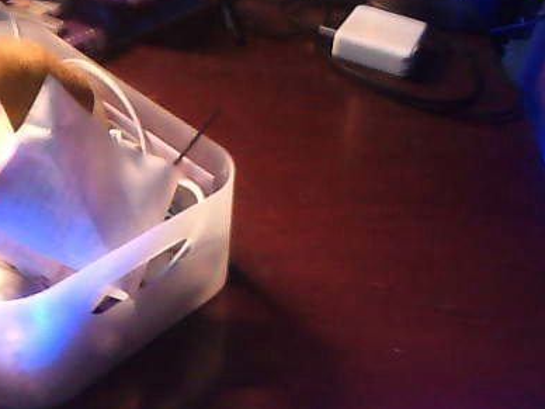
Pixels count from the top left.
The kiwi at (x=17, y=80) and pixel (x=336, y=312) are 23 centimeters apart.
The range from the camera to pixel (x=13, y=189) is 30 centimeters.
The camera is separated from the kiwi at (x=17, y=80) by 38 centimeters.
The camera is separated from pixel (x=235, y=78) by 58 centimeters.
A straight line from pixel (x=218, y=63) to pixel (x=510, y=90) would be 29 centimeters long.
